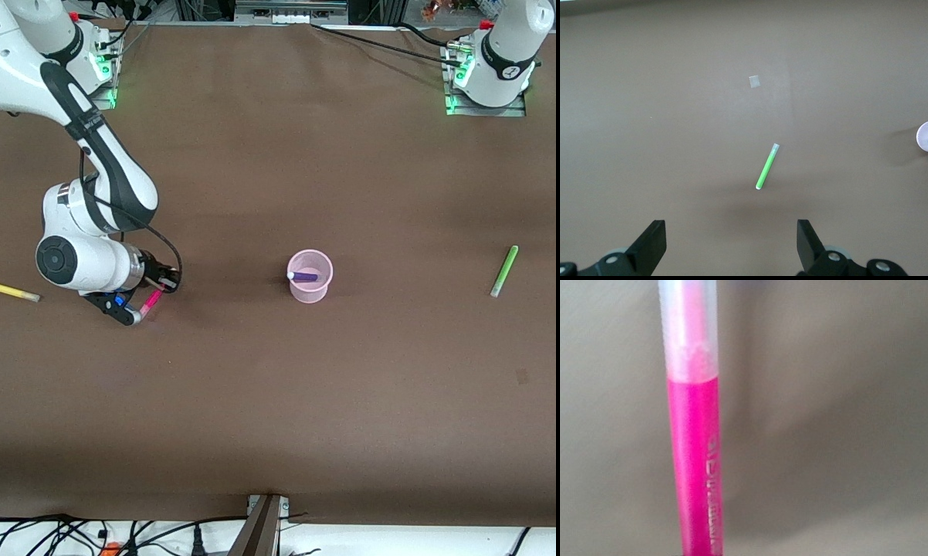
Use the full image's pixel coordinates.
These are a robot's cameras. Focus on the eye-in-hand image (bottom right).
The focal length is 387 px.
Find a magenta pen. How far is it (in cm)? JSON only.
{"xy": [695, 442], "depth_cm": 11.5}
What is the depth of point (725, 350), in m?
0.149
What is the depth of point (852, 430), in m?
0.162
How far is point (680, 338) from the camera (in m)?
0.102
